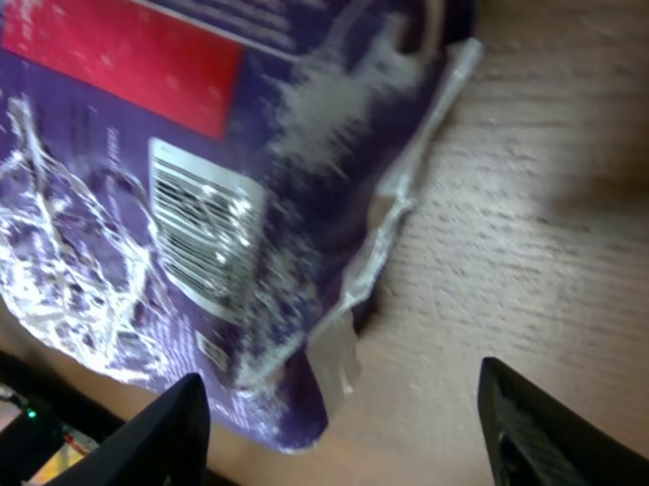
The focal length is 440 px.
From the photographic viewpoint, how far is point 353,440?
220mm

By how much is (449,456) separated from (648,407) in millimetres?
88

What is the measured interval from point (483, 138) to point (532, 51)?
0.020 metres

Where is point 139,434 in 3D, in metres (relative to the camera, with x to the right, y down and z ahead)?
(-0.027, 0.028, 0.065)

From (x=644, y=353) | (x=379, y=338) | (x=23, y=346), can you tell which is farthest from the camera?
(x=23, y=346)

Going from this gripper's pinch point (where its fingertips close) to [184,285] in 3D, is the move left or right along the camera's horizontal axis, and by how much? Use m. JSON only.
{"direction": "left", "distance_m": 0.025}

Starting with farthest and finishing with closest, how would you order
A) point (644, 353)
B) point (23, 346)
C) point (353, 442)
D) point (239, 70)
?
1. point (23, 346)
2. point (353, 442)
3. point (644, 353)
4. point (239, 70)

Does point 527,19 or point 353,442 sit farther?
point 353,442

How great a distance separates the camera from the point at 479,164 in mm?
100

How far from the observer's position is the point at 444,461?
0.189 metres

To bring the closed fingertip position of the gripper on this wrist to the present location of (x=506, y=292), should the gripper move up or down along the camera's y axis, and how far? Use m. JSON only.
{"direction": "up", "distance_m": 0.021}

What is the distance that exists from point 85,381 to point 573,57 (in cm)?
49.5

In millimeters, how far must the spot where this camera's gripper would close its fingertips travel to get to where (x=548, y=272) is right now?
63

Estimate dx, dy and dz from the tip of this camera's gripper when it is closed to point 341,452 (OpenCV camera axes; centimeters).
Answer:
(0.8, 7.9, 14.1)

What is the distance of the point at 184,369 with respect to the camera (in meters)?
0.092

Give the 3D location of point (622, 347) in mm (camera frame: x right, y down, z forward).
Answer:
(77, 27, 111)

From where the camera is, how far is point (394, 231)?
12.5 centimetres

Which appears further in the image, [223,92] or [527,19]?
[527,19]

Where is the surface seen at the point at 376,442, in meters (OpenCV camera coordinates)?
(0.025, 0.095, 0.209)

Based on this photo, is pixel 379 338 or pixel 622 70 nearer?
pixel 622 70

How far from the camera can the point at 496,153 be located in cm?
9.7

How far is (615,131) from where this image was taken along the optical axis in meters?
0.083

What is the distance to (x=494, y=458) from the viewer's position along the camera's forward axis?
3.26 inches

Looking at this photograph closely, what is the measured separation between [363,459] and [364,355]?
0.091 m

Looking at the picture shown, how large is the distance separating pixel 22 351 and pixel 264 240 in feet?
1.881

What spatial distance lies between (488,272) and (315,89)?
82 millimetres

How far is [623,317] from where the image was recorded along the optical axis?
10.6cm
